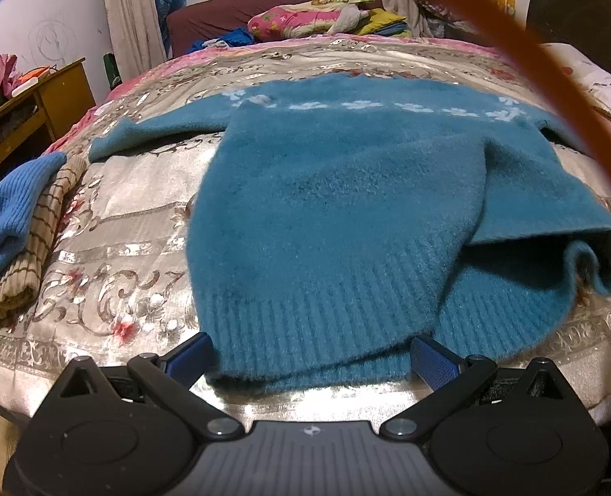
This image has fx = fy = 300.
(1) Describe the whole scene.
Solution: A knitted garment is spread out on a bed with a shiny, patterned cover, and a two-fingered gripper reaches in from the bottom edge. More folded fabric lies at the left, and a pile of colourful cloth sits at the far end of the bed. A wooden piece of furniture stands against a pale wall at the upper left.
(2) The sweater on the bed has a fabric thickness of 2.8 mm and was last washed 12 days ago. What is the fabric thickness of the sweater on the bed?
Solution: The sweater's fabric is 2.8 mm thick.
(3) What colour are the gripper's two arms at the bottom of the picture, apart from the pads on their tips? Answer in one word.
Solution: Black
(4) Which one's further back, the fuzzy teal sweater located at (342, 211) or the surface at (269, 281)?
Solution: the fuzzy teal sweater located at (342, 211)
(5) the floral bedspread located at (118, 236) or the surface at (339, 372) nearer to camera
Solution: the surface at (339, 372)
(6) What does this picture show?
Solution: It shows a gripper in front of a sweater laid out on a bed in a room with other clothes and fabrics around.
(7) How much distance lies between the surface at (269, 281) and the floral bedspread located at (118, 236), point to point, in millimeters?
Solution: 168 mm
